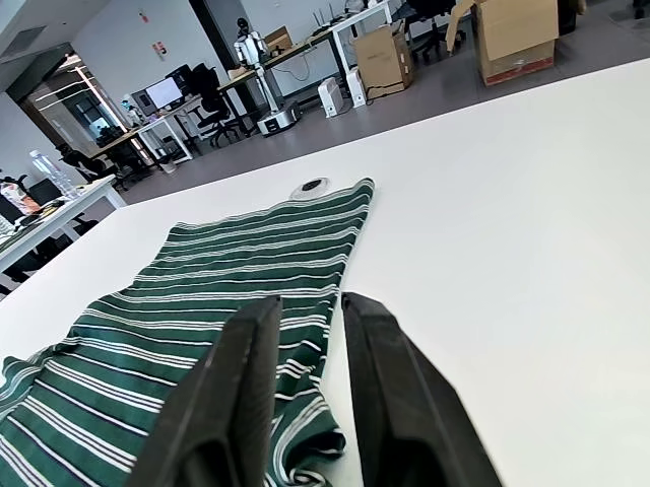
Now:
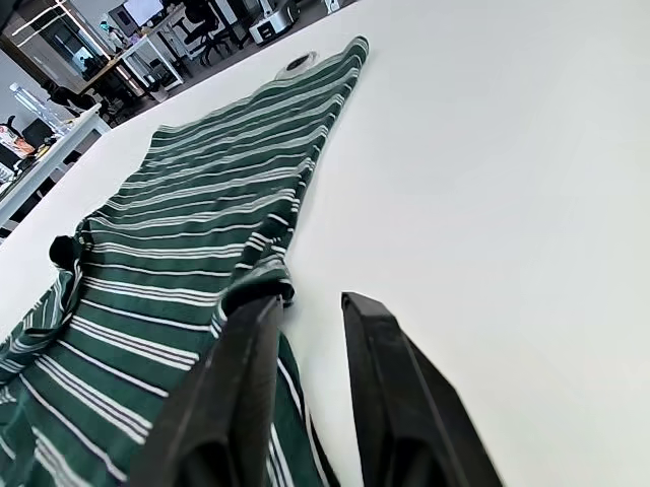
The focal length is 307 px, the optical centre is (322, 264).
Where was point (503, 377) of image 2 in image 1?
out of view
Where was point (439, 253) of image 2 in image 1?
hidden
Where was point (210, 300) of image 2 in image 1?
hidden
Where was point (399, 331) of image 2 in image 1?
on the gripper
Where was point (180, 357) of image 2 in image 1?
hidden
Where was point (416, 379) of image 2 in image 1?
on the gripper
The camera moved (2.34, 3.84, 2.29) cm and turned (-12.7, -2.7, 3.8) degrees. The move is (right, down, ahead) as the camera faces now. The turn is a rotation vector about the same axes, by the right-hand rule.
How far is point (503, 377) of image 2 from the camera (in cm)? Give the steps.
In image 1: out of view, so can't triangulate
Depth ≈ 11.2 cm
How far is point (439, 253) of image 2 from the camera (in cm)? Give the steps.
In image 1: hidden, so can't triangulate
Depth ≈ 15.5 cm
